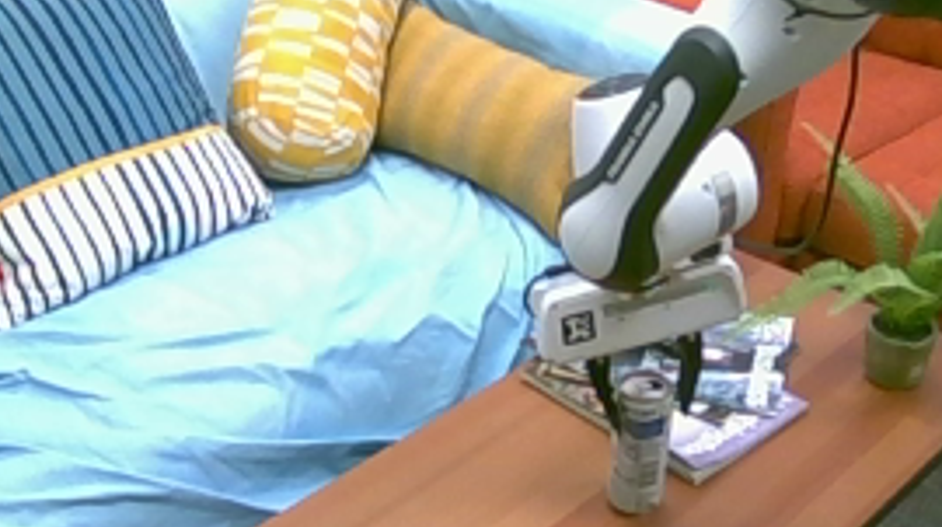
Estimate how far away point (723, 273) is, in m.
1.27
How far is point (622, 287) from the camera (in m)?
1.11
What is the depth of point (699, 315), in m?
1.29
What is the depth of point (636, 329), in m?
1.29
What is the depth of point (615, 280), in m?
1.10
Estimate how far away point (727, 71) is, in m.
0.95
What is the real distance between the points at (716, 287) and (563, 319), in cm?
14.7
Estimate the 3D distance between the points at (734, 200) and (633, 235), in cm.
11.2
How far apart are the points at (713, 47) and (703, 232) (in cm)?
19.6
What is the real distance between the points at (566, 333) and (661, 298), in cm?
9.3
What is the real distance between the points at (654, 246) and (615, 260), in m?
0.03
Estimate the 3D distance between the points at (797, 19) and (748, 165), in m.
0.21
